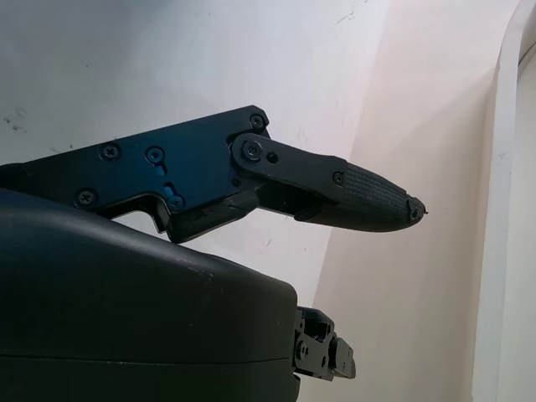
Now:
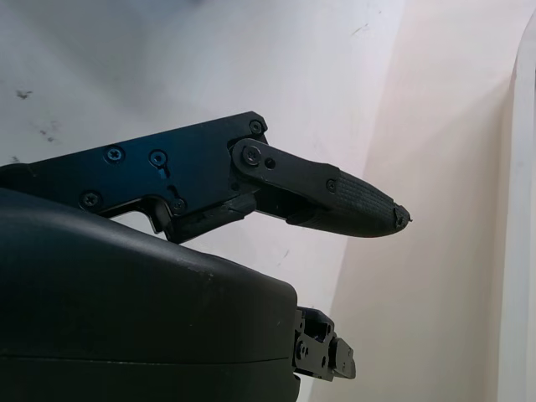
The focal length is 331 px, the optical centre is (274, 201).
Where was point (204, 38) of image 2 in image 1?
[175, 34]
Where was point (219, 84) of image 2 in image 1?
[191, 82]
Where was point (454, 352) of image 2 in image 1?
[431, 352]
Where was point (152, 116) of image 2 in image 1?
[115, 116]
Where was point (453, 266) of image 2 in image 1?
[434, 267]
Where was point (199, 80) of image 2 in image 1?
[169, 78]
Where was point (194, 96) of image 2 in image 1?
[164, 95]
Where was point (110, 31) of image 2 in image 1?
[67, 26]
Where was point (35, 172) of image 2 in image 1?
on the gripper
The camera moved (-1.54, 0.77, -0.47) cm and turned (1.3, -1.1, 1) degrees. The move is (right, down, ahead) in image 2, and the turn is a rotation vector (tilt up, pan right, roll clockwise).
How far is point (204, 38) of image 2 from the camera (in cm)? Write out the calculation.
Same point in image 1: (175, 34)
Lens distortion: small
With the camera's turn undone = (175, 34) rotated by (-1.3, 1.1, -1) degrees = (180, 46)
Shift in x = 180 - 204 = -24 px
Pixels from centre = 180 - 274 = -94 px
Depth = (focal length × move right - pixels from centre × move ahead) / shift = (331 × (-1.54) - (-94) × (-0.47)) / (-24) = (-509.74 - 44.18) / (-24) = -553.92 / (-24) = 23.1 cm
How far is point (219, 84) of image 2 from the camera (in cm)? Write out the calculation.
Same point in image 1: (191, 82)
Lens distortion: small
With the camera's turn undone = (191, 82) rotated by (-1.3, 1.1, -1) degrees = (196, 92)
Shift in x = 196 - 219 = -23 px
Pixels from centre = 196 - 274 = -78 px
Depth = (focal length × move right - pixels from centre × move ahead) / shift = (331 × (-1.54) - (-78) × (-0.47)) / (-23) = (-509.74 - 36.66) / (-23) = -546.4 / (-23) = 23.8 cm
